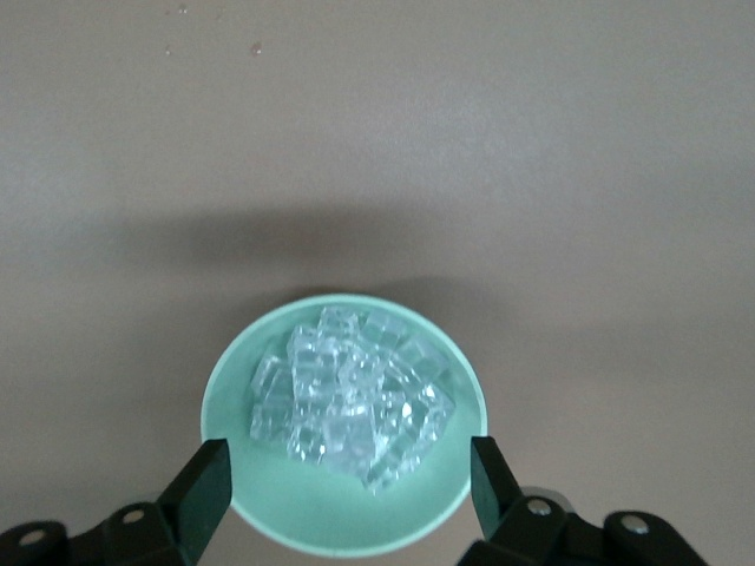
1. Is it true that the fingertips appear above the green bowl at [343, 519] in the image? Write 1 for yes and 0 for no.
1
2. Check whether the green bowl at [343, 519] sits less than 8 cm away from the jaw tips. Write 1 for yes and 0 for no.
0
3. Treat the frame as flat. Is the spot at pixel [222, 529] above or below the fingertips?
below
